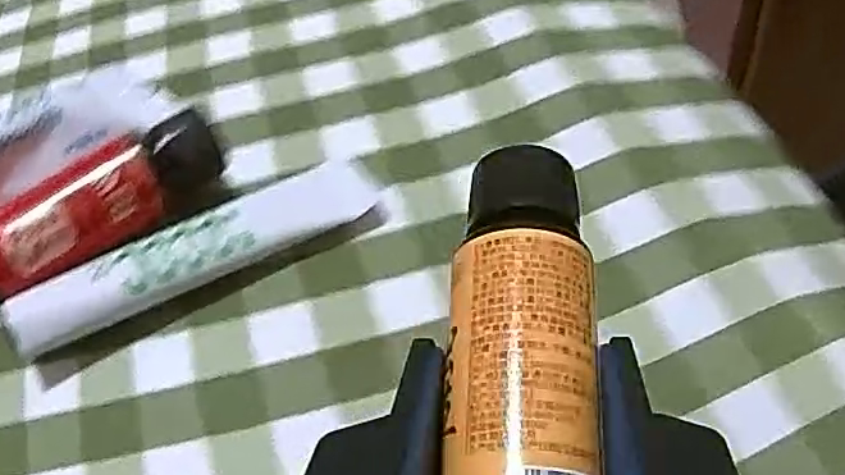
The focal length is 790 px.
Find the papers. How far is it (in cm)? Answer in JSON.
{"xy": [191, 259], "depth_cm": 16.7}
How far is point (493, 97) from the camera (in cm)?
22.3
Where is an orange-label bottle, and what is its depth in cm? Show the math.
Location: (524, 368)
Edge pixels: (446, 364), (597, 364)
Span in pixels = 597 - 446 = 151 px
Real span ≈ 2.1 cm
Depth = focal length · real span / span in pixels = 790 · 2.1 / 151 = 11.0 cm
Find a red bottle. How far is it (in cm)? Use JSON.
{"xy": [82, 208], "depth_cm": 16.4}
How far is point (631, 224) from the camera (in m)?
0.188
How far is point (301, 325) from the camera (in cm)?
16.9
